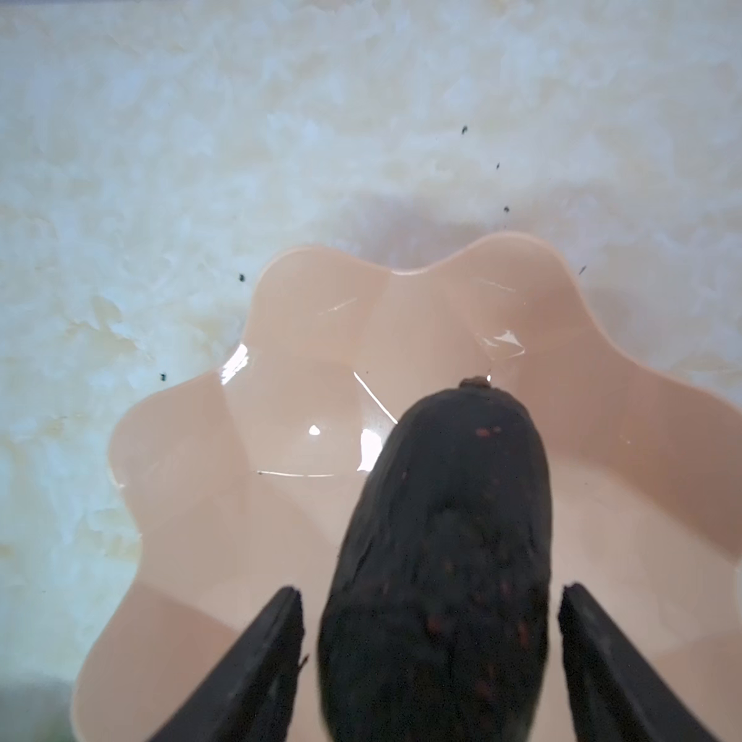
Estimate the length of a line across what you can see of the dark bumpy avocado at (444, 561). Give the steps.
Real span ≈ 4.6 cm
Edge pixels: (338, 558), (550, 565)
Span in the image = √((550 - 338)² + (565 - 558)²) = 212 px
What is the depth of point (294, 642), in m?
0.09
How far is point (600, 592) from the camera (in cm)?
17.2
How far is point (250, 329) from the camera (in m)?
0.18
